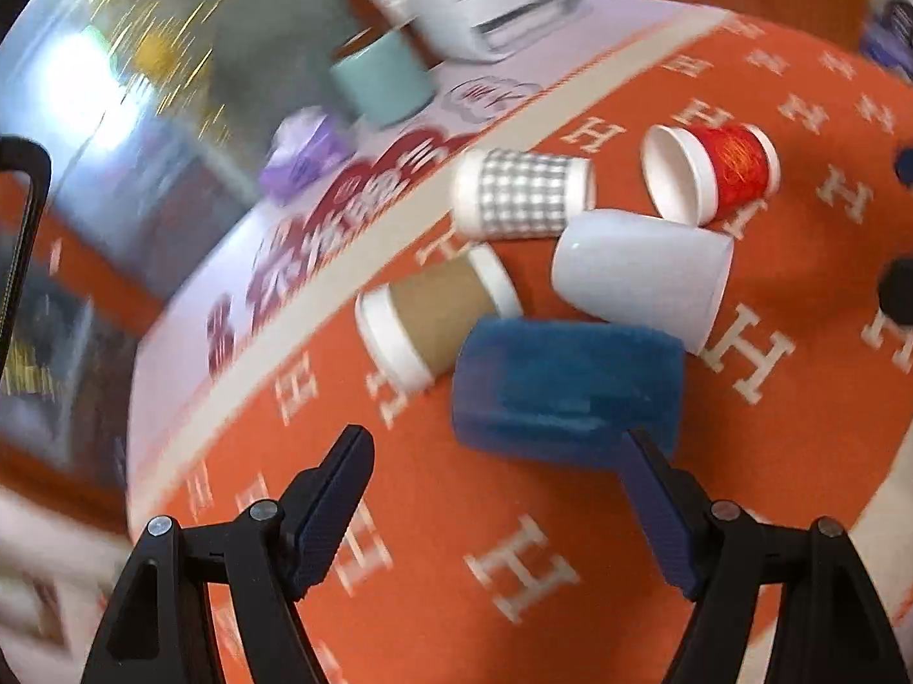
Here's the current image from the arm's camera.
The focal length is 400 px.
### Turn this photo 90° to the right: does the blue cup seen at column 552, row 391 end up above or below the red cup seen at column 699, row 173?
(A) below (B) above
B

### Is the red cup seen at column 699, row 173 lost if only the right half of the frame is kept?
(A) yes (B) no
B

### Suppose the image were accidentally flipped left-to-right. On which side of centre would the white cup seen at column 630, row 269 then be, right or left?
(A) left (B) right
A

